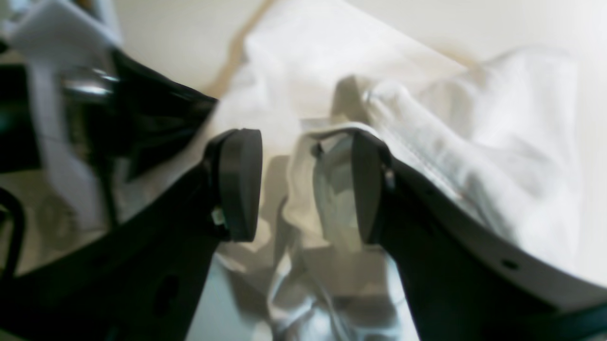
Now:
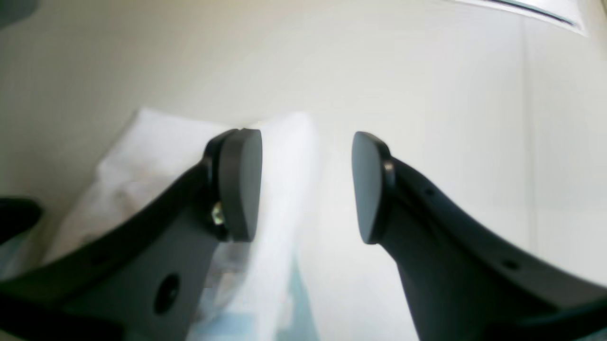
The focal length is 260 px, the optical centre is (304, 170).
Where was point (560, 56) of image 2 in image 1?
out of view
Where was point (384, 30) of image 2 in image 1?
out of view
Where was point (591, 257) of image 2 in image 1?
out of view
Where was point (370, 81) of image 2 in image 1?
[592, 49]
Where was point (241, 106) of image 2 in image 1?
[423, 30]
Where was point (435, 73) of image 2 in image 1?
out of view
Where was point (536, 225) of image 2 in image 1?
out of view
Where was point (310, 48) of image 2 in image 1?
out of view
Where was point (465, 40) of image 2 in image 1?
out of view
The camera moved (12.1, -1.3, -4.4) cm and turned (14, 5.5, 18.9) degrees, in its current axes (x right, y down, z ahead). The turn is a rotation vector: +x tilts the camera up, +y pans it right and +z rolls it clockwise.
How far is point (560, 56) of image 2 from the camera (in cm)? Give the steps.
In image 1: out of view, so can't triangulate
Depth ≈ 38.7 cm
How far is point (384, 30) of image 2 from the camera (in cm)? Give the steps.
In image 1: out of view, so can't triangulate
Depth ≈ 37.3 cm
